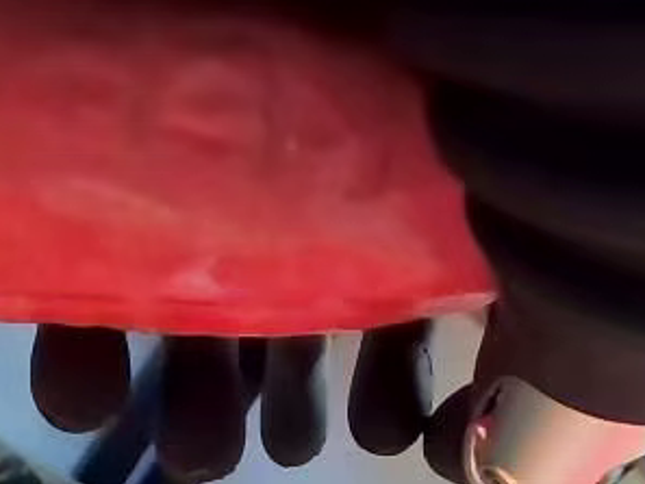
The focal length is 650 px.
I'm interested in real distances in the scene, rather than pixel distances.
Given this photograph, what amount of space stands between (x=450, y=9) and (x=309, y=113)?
2.1cm

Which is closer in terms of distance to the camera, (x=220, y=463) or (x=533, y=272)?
(x=533, y=272)

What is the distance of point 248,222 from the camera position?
8.4cm

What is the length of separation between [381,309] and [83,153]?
4.4cm

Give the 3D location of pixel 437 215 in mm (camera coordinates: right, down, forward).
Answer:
(15, -3, 85)

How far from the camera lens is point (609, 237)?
0.066 meters

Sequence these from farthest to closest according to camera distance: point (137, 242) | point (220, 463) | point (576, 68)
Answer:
point (220, 463) → point (137, 242) → point (576, 68)

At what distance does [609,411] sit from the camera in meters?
0.080

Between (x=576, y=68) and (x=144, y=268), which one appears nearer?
(x=576, y=68)

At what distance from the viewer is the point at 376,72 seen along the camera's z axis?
0.259ft

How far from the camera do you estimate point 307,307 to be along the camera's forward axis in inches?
3.56

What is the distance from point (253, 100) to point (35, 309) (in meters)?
0.039

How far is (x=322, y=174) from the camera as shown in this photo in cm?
8.2

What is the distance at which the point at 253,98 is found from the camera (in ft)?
0.262

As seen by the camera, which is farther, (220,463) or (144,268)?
(220,463)

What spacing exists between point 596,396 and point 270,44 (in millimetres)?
57

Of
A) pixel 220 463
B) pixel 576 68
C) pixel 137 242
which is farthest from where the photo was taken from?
pixel 220 463

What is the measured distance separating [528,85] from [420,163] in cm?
1.9

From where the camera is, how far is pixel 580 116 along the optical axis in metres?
0.065

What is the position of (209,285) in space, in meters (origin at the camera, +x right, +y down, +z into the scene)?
(-0.015, 0.006, 0.086)

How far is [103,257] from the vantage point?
0.082 meters

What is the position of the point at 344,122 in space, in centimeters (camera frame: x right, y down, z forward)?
(0.2, -1.4, 8.0)
